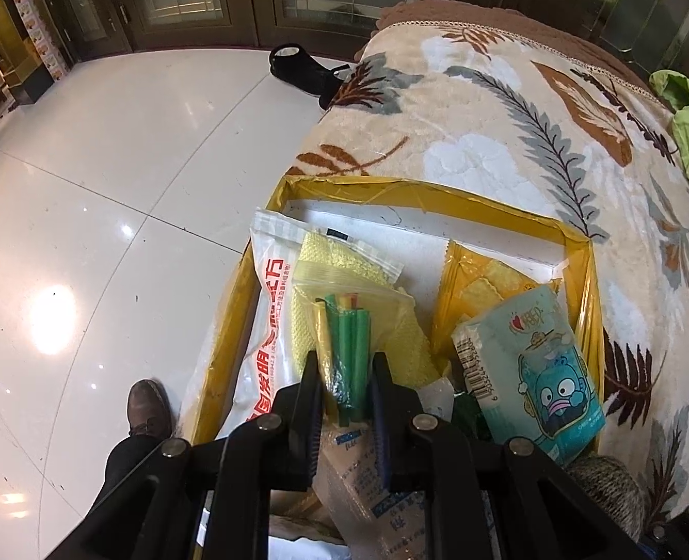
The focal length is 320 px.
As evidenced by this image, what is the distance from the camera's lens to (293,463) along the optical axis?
0.226 ft

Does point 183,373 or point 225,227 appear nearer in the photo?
point 183,373

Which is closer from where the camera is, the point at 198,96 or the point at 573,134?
the point at 573,134

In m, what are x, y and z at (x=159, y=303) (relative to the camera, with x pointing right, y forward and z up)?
(-0.399, 0.600, -0.051)

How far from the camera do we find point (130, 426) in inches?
18.30

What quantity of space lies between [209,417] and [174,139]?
36.55 inches

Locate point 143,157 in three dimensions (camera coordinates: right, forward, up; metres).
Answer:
(-0.600, 0.757, 0.365)

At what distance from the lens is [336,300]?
11.9cm

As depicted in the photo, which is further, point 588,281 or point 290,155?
point 290,155

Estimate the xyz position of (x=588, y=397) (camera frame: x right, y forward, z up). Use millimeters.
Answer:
(105, 100, -51)

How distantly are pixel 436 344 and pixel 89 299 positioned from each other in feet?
2.669

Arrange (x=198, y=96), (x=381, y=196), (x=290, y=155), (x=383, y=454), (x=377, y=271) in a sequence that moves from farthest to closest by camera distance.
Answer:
(x=198, y=96) → (x=290, y=155) → (x=381, y=196) → (x=377, y=271) → (x=383, y=454)

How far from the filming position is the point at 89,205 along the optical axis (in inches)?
27.56

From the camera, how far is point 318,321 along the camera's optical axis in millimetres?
112

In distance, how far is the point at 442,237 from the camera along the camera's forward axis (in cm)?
17.5

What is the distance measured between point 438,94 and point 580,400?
0.256 meters

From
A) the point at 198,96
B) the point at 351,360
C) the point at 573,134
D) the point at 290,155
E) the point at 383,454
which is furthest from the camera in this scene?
the point at 198,96

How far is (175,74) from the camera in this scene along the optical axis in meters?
0.926

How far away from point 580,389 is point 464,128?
0.678 ft

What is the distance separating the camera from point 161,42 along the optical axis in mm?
997

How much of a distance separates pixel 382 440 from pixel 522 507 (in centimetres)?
4.1

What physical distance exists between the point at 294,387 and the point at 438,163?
181mm

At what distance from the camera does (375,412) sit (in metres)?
0.089
